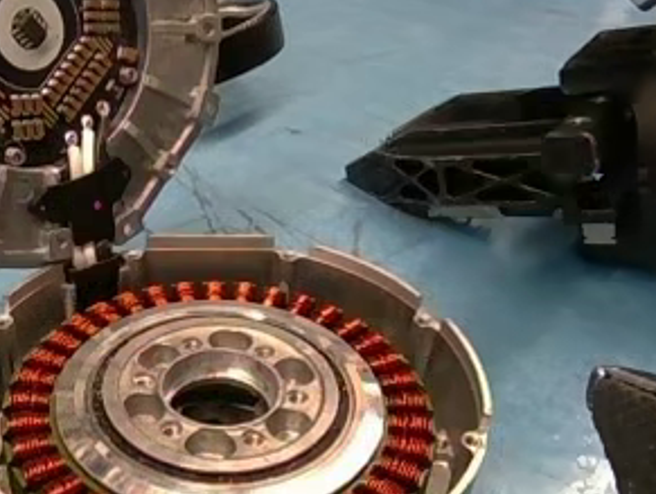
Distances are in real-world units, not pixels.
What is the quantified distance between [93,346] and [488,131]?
14.3cm

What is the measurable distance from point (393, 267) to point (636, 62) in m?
0.082

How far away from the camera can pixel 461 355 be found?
0.554ft

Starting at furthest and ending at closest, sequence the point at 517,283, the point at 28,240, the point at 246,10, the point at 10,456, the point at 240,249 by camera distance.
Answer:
the point at 246,10, the point at 517,283, the point at 240,249, the point at 28,240, the point at 10,456

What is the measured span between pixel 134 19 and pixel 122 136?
0.079 feet

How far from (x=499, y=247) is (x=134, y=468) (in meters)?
0.157

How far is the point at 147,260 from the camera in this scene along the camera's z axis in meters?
0.190

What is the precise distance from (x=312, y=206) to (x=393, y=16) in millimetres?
196

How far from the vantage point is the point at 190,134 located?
196 millimetres

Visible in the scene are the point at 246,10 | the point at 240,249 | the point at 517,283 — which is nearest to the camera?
the point at 240,249

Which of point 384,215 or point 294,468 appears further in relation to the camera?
point 384,215

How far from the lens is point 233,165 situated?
29.0 cm

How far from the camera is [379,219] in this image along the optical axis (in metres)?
0.275

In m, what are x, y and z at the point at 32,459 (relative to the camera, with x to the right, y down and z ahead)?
(-0.049, 0.036, 0.143)

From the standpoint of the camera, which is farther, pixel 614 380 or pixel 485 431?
pixel 485 431

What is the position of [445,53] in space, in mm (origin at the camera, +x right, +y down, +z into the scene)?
(50, -85, 410)

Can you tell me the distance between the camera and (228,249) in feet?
0.631

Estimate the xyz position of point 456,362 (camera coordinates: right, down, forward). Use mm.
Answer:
(24, 22, 170)

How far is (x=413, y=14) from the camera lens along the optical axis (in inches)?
17.74

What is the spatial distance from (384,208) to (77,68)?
0.127 meters

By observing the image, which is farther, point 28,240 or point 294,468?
point 28,240

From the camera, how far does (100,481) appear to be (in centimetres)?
14.0

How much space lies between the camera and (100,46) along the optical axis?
0.180 m
